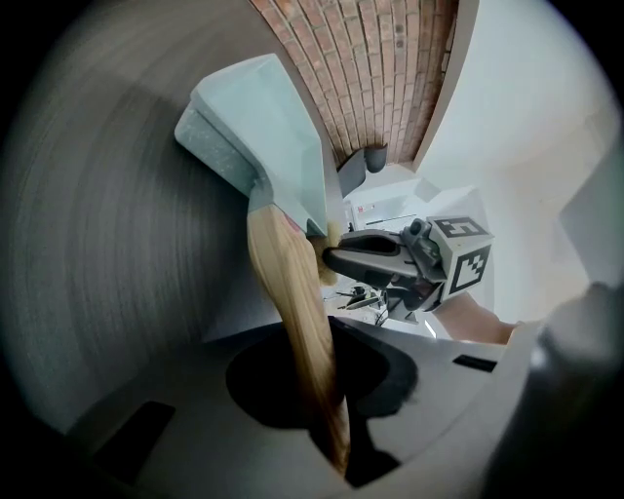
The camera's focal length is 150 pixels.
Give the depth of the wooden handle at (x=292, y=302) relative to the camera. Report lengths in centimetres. 7.1 cm
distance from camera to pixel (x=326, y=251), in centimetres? 15.9 cm
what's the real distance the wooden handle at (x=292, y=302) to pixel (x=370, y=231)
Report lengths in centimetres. 15.8 cm
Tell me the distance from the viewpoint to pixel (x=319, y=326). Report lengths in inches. 2.7 in
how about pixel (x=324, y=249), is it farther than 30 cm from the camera nope
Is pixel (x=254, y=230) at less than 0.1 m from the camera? yep
